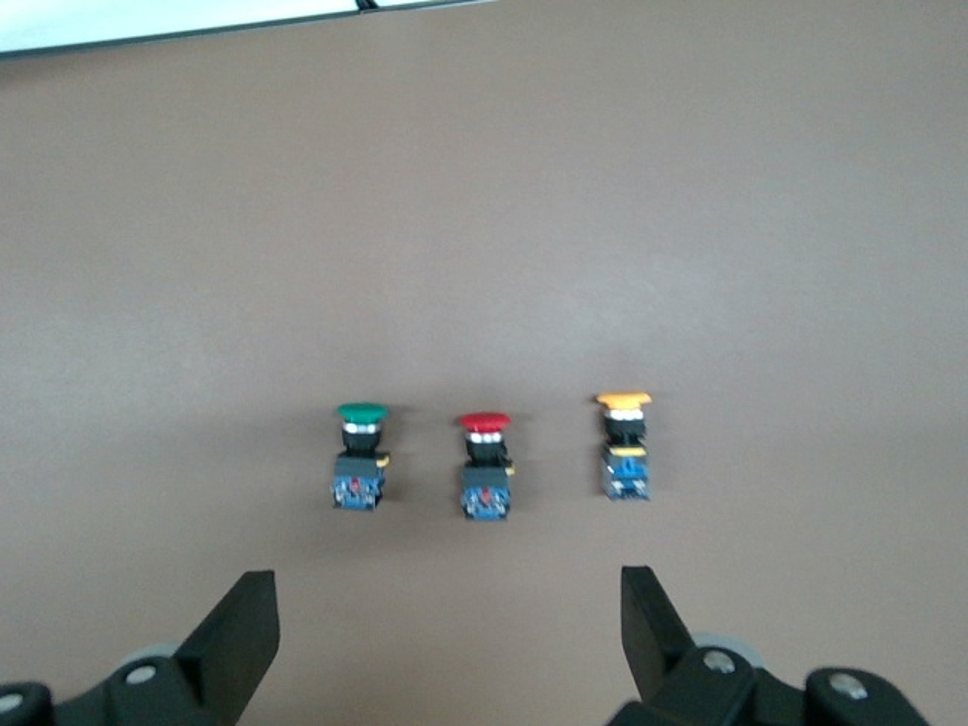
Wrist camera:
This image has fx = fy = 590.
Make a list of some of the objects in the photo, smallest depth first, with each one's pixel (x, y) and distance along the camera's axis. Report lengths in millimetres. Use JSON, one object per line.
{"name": "yellow-topped toy figure", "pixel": [625, 466], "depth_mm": 428}
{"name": "red-topped toy figure", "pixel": [486, 493], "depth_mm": 440}
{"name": "green-topped toy figure", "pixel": [359, 480], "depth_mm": 443}

